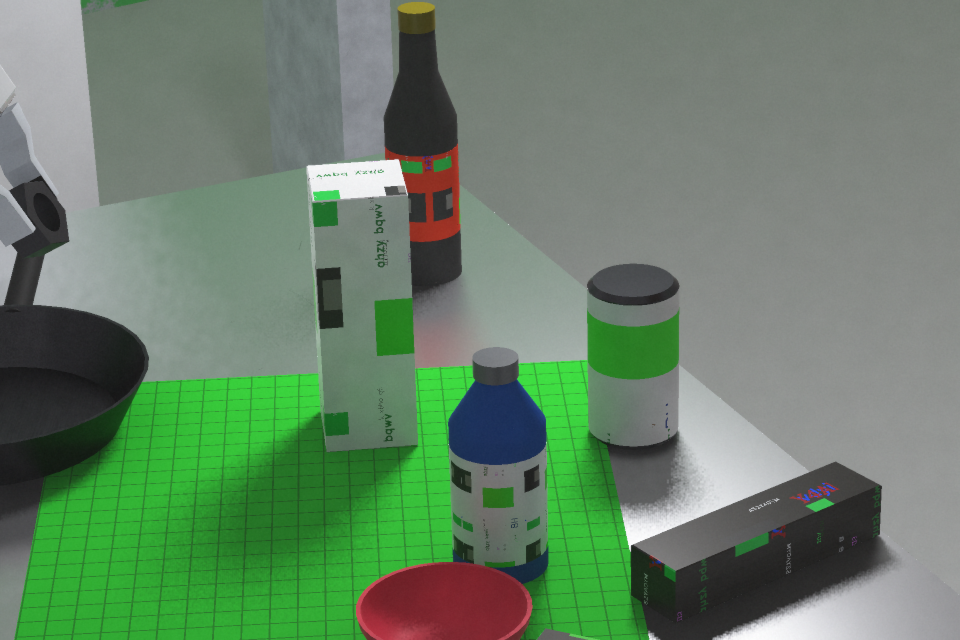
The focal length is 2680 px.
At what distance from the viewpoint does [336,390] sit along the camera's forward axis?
6.325 feet

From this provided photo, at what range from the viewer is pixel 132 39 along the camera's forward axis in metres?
5.030

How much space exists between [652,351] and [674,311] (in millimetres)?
33

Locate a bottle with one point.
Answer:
(499, 471)

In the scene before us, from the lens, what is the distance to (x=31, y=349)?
2083mm

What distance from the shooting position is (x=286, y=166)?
4079 mm

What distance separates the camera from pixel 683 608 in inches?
67.77

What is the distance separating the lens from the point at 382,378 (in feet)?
6.327

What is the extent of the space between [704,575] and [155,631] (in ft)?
1.170

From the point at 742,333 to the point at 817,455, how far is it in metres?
0.377

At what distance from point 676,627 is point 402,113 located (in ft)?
1.965

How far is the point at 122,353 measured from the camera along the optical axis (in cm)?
203.7

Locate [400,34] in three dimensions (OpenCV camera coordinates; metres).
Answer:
(-0.064, -0.229, 2.144)

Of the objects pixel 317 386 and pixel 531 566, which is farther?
pixel 317 386

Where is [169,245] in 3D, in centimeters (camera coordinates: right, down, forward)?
(-26.7, -6.4, 230.3)

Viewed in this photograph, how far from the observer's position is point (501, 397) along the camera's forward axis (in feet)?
5.671

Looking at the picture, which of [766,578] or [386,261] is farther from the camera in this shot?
[386,261]

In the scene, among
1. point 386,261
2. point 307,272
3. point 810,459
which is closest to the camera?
point 386,261
